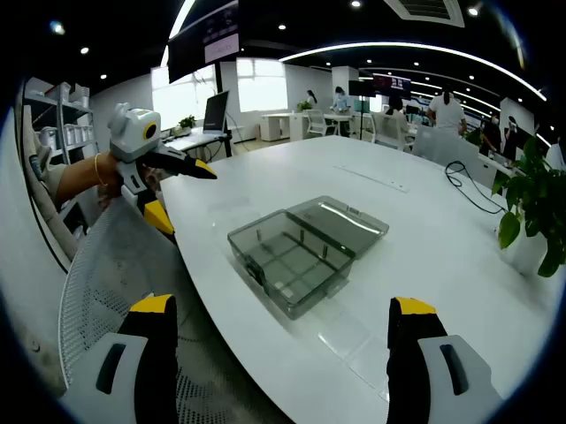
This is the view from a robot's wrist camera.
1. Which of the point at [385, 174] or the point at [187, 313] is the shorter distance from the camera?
The point at [187, 313]
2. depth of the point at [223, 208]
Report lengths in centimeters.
44.3 cm
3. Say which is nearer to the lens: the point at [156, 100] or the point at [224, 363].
The point at [224, 363]
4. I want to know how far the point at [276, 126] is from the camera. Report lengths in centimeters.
451.6 cm
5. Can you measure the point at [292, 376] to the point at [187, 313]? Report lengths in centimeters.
16.6 cm
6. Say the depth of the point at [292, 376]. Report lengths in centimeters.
14.4 cm
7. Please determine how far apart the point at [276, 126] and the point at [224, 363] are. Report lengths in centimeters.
504.0 cm
